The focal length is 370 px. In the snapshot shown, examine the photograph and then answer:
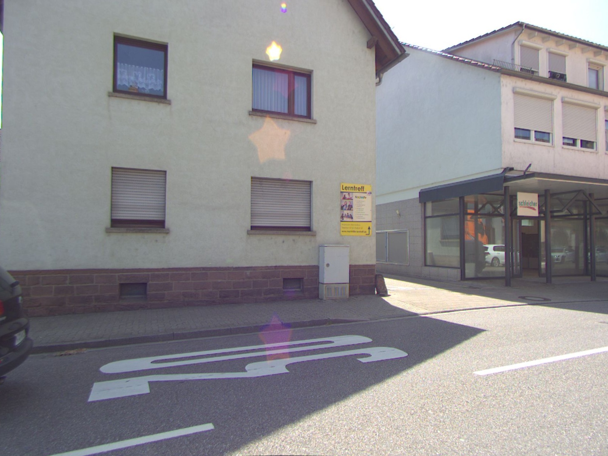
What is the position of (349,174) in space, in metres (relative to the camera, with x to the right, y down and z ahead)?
(1.26, -1.44, 10.56)

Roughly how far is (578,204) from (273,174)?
15.2 m

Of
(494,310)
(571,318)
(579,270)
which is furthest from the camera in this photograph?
(579,270)

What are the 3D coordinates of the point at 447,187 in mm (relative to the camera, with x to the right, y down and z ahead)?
(5490, -1497, 14626)

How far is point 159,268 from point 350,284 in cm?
508

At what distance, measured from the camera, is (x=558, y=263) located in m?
17.6

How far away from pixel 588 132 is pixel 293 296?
1298 centimetres

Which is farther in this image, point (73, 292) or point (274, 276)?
point (274, 276)

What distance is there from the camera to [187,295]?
8680mm

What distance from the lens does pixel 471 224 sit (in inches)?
582

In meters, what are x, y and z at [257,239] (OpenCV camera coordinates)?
(-1.20, 0.28, 9.44)

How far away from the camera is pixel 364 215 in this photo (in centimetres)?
1074

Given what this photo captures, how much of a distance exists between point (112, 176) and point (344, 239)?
6047 millimetres

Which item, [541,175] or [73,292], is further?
[541,175]

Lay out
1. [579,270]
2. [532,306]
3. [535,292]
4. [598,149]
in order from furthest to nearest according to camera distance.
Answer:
[579,270]
[598,149]
[535,292]
[532,306]

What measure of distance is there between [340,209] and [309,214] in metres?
0.94

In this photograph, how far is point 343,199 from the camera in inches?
412

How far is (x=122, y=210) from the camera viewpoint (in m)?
8.34

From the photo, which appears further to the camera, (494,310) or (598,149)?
(598,149)

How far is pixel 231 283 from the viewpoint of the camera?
912cm

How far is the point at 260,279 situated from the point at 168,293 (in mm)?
2219

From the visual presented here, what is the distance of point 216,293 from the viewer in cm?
900

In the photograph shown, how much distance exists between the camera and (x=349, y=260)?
10.5m
